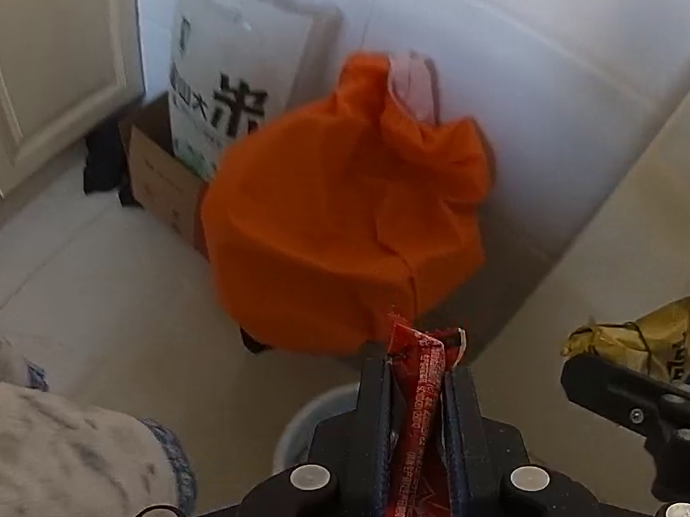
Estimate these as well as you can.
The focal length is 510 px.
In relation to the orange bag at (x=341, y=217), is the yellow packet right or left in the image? Right
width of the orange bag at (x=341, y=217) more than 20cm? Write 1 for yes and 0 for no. 1
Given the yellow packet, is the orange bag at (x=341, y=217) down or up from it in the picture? Up
